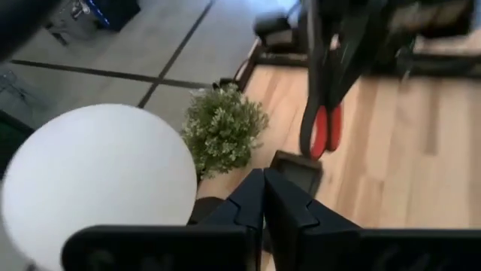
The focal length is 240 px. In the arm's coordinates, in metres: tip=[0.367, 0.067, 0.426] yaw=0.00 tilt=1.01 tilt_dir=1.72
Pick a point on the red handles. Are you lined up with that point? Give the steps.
Red handles: at (325, 130)
Where the gripper would land if it went straight down: below the image
Gap right in the image ≈ 0.044 m
Gap up in the image ≈ 0.076 m
Image right, in the arm's axes = (cos(yaw), sin(yaw)) = (cos(0.00), sin(0.00)) = (1.000, 0.000)
Image up, in the arm's axes = (-sin(yaw), cos(yaw)) = (0.000, 1.000)
Move = gap right × image right + gap up × image up = 0.044 × (1.000, 0.000) + 0.076 × (0.000, 1.000) = (0.044, 0.076) m
Target = tip + move = (0.367, 0.067) + (0.044, 0.076) = (0.411, 0.143) m
Length of the move = √(0.044² + 0.076²) = 0.088 m
Lined up (within 0.02 m)? 0.088 ≥ 0.02, so no
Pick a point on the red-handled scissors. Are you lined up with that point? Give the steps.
Red-handled scissors: at (322, 113)
Where the gripper would land if it went straight down: below the image
Gap right in the image ≈ 0.043 m
Gap up in the image ≈ 0.084 m
Image right, in the arm's axes = (cos(yaw), sin(yaw)) = (cos(0.00), sin(0.00)) = (1.000, 0.000)
Image up, in the arm's axes = (-sin(yaw), cos(yaw)) = (0.000, 1.000)
Move = gap right × image right + gap up × image up = 0.043 × (1.000, 0.000) + 0.084 × (0.000, 1.000) = (0.043, 0.084) m
Target = tip + move = (0.367, 0.067) + (0.043, 0.084) = (0.410, 0.151) m
Length of the move = √(0.043² + 0.084²) = 0.094 m
Lined up (within 0.02 m)? 0.094 ≥ 0.02, so no
